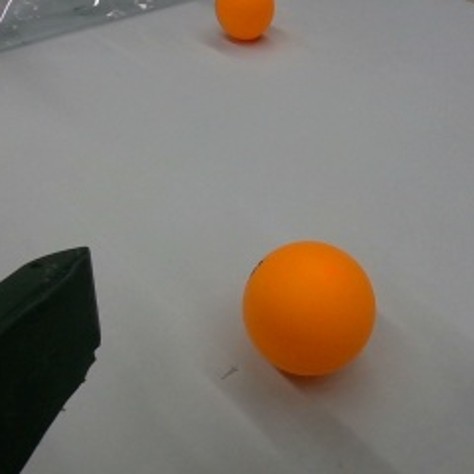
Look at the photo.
One statement says the ball is right of the image centre; another says it is left. Which should be accepted, the second or the first? -> The first.
Hit the ball sideways toward the farthest side edge of the frame. Which way is that, left or right? -> Left.
